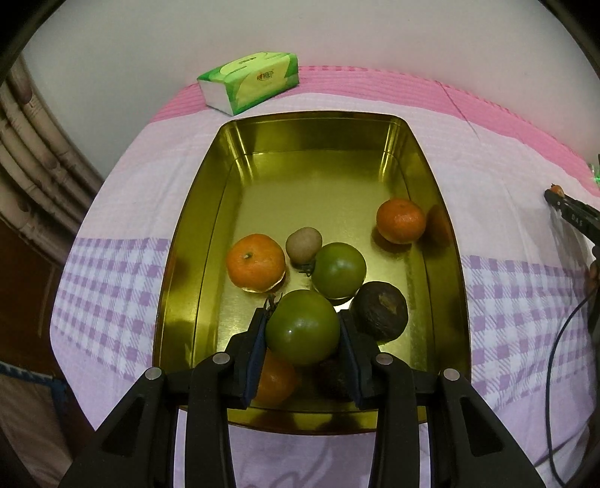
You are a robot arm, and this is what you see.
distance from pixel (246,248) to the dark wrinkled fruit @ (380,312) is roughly 0.089 m
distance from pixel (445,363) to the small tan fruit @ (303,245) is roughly 0.122 m
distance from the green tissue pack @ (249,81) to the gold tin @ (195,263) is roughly 0.256 m
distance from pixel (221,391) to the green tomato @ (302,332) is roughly 0.043 m
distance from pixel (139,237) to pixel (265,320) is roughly 0.180 m
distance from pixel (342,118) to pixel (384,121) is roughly 0.040 m
